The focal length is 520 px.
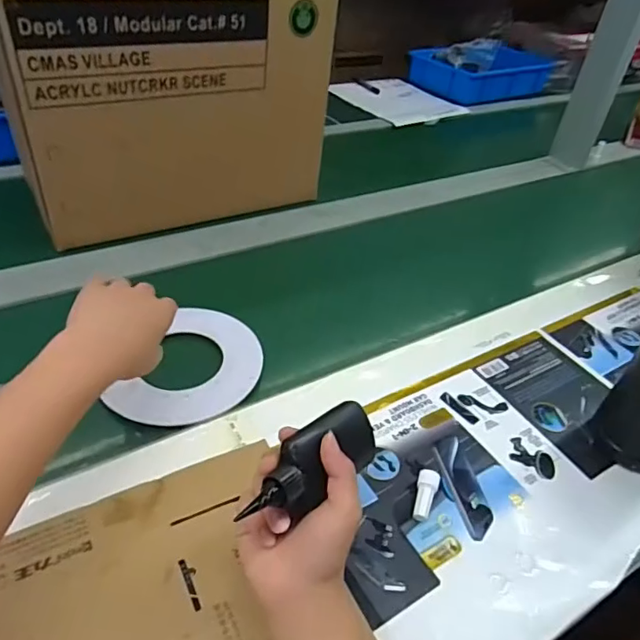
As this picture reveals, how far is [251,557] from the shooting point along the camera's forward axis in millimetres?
387

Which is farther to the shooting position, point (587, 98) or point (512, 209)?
point (512, 209)

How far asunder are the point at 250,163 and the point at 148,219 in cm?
19.5

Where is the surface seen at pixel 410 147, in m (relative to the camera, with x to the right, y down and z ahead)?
(0.252, -0.482, 1.453)

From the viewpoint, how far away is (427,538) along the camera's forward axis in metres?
0.49

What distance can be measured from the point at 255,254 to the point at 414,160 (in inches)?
29.67

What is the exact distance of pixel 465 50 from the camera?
1692 mm

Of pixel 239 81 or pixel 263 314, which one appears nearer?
pixel 239 81

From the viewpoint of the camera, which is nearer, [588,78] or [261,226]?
[261,226]

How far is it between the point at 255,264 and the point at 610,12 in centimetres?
91.6

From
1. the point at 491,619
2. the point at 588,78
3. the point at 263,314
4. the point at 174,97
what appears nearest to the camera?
the point at 491,619

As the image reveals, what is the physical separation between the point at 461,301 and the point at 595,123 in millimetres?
520

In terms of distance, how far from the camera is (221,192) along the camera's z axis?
880 millimetres

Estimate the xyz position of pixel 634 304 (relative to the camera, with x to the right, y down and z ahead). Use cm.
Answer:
(49.5, -2.4, 81.7)

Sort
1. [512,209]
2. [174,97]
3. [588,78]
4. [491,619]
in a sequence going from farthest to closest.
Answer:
[512,209] > [588,78] > [174,97] > [491,619]

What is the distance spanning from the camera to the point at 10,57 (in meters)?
0.62

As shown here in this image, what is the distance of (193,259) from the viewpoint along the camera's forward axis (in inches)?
33.84

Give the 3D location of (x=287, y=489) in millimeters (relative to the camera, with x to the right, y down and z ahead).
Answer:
(-23, 118, 362)

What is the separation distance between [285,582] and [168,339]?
0.36 metres

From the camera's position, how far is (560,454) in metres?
0.58

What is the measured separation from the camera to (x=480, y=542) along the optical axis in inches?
19.37

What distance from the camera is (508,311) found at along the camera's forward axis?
80.9 centimetres

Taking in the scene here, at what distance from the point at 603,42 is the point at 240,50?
32.57 inches
